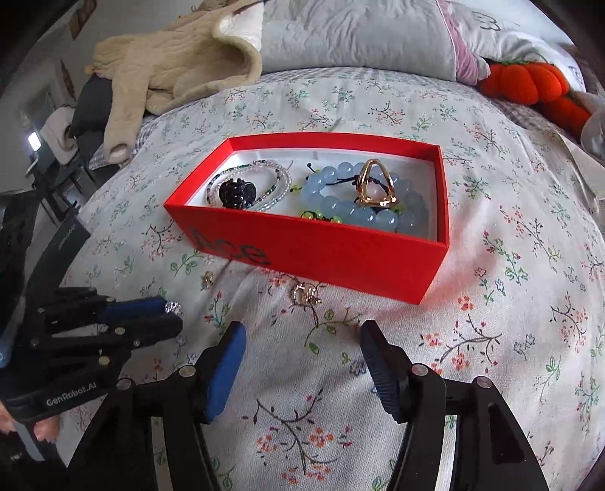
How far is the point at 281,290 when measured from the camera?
14.6cm

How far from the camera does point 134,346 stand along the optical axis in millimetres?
107

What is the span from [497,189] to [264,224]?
22.3 centimetres

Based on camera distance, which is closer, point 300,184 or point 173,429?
point 173,429

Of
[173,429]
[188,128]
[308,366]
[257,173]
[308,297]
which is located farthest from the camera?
[188,128]

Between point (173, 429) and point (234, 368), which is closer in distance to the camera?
point (173, 429)

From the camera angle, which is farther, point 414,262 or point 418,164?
point 418,164

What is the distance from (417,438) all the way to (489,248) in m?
0.154

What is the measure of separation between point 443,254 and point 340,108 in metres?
0.332

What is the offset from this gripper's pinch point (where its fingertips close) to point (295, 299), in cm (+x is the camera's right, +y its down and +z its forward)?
(-0.6, -1.6, 1.1)

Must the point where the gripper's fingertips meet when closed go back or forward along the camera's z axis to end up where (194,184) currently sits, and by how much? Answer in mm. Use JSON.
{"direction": "forward", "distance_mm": 32}

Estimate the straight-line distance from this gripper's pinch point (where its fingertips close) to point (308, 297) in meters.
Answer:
0.020

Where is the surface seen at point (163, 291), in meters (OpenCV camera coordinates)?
(-0.117, 0.022, 0.170)

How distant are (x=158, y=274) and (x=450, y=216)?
0.834 feet

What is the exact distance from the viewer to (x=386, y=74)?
396 mm

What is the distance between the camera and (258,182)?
0.165 meters

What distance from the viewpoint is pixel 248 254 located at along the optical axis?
153mm

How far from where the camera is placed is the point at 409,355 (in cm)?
11.0

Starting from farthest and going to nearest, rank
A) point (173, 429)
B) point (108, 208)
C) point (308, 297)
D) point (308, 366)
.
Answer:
point (108, 208) > point (308, 297) > point (308, 366) > point (173, 429)

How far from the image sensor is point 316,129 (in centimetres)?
30.5

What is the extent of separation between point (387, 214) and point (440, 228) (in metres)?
0.027

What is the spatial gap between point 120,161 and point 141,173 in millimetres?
490

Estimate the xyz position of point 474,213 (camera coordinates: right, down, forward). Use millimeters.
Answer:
(143, -44, 154)

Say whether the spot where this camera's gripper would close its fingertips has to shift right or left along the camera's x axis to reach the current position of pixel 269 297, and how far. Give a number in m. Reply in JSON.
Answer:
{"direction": "left", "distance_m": 0.023}

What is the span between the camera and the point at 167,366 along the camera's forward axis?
13.4 centimetres

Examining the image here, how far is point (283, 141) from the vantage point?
0.550ft

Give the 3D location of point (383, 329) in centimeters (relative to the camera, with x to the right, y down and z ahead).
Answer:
(4.4, 3.5, 12.0)
